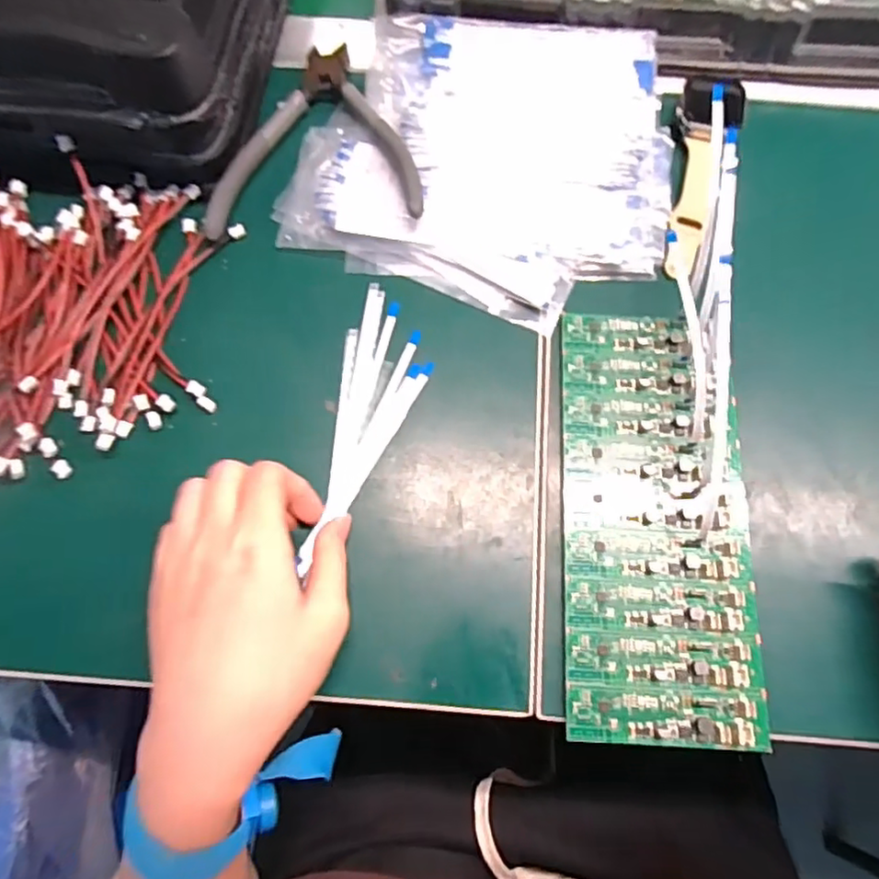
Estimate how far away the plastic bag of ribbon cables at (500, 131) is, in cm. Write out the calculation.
Edges: (372, 104), (659, 104)
Physical size: about 15.6 cm
Apparent size = 659 - 372 = 287 px
Focal length: about 620 px
Distance from the camera = focal length * physical size / apparent size = 620 * 15.6 / 287 = 33.7 cm
